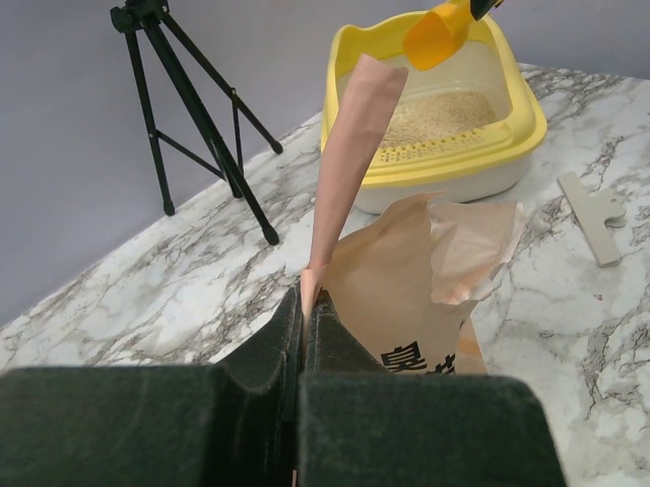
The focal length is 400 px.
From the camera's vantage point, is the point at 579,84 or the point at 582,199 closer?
the point at 582,199

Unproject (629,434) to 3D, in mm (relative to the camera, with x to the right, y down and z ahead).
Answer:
(235, 146, 307)

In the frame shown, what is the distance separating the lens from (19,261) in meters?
0.595

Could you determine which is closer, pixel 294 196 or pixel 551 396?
pixel 551 396

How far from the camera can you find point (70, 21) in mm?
514

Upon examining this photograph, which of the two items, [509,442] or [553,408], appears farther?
[553,408]

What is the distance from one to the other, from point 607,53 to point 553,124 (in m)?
0.203

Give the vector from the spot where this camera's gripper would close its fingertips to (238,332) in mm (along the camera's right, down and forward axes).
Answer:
(-101, 82, 329)

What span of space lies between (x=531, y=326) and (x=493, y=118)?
0.375m

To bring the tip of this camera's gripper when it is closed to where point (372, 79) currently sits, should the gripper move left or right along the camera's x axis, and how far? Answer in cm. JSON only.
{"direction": "right", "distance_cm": 1.9}

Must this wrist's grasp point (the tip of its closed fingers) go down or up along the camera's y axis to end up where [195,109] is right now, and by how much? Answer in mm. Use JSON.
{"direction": "up", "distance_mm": 196}

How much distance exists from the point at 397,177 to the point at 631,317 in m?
0.269

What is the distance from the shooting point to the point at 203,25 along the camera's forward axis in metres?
0.613

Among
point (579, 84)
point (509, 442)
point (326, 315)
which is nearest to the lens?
point (509, 442)

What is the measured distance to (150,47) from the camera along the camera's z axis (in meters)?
0.545

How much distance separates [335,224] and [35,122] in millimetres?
595

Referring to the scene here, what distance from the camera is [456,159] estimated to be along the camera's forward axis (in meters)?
0.452

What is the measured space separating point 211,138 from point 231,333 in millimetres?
248

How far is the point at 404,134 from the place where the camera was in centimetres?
66.2

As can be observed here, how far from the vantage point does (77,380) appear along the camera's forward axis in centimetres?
3.4

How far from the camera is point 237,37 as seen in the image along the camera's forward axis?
0.651 meters

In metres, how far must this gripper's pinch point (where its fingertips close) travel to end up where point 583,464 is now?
0.294

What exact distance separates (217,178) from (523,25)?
0.636 metres

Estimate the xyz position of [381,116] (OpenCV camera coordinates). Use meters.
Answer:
(0.016, -0.039, 0.116)

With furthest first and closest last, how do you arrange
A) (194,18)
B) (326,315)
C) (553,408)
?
1. (194,18)
2. (553,408)
3. (326,315)

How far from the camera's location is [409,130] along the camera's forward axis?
66.8 cm

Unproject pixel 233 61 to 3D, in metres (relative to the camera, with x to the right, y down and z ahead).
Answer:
(-0.159, -0.314, 0.664)
